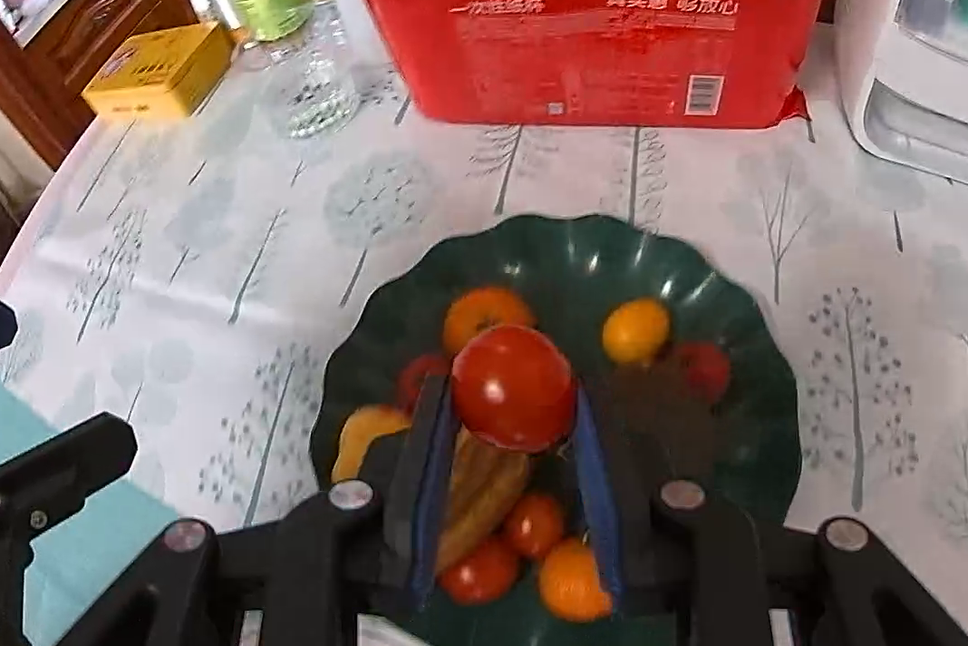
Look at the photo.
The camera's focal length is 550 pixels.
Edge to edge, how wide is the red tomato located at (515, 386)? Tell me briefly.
3 cm

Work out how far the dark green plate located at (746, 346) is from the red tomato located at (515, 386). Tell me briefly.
Just about 19 cm.

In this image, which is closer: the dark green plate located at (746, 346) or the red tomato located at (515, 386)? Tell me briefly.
Looks like the red tomato.

